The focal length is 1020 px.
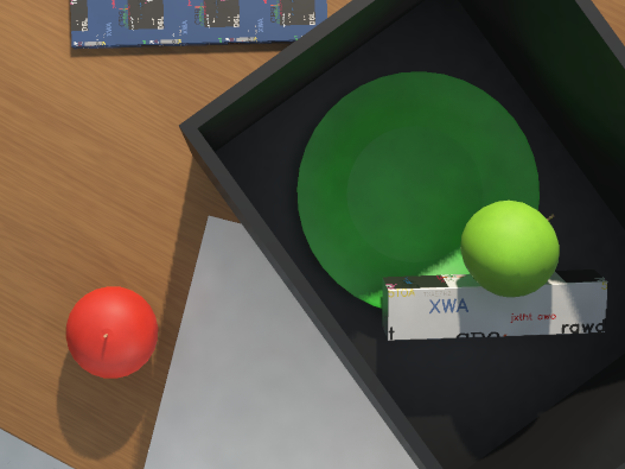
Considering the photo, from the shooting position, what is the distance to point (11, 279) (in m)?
0.95

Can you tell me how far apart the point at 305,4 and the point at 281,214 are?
0.20 metres

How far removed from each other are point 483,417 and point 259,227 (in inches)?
13.80

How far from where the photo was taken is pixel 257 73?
0.75m

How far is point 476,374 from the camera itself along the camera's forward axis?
3.197ft

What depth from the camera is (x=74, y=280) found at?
95.3 cm

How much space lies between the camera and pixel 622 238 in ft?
3.24

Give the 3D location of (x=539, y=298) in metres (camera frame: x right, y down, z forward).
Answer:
(0.198, 0.056, 0.911)

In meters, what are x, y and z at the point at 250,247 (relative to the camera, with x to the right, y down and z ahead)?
(-0.058, 0.012, 0.965)

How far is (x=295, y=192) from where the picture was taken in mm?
967

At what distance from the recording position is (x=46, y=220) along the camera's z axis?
95.3cm

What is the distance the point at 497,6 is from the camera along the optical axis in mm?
906

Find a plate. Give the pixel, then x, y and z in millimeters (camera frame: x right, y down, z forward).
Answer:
(407, 178), at (89, -52, 970)
